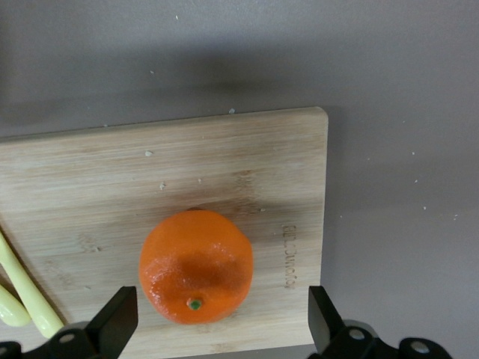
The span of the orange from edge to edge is 7.0 cm.
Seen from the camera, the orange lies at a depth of 16.6 cm.
